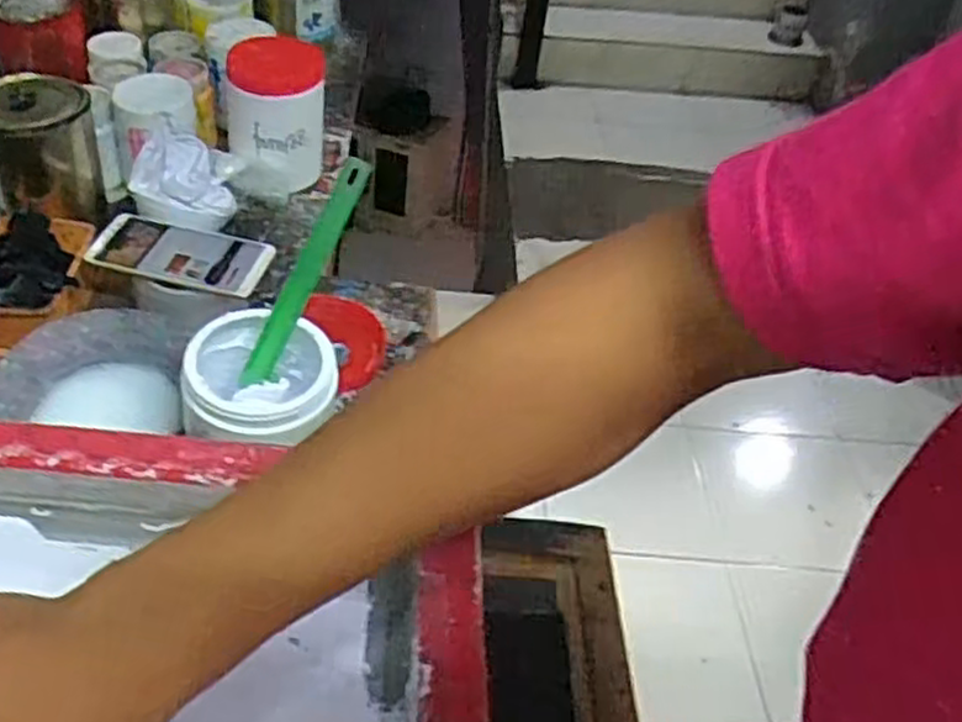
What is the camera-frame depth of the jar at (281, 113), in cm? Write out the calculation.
Opposite edges: (277, 35), (272, 187)
Physical size across the view: about 16.2 cm
Size in pixels = sqrt((277 - 272)^2 + (187 - 35)^2) = 152 px
Focal length: about 890 px
Distance from the camera = focal length * physical size / size in pixels = 890 * 16.2 / 152 = 94.9 cm
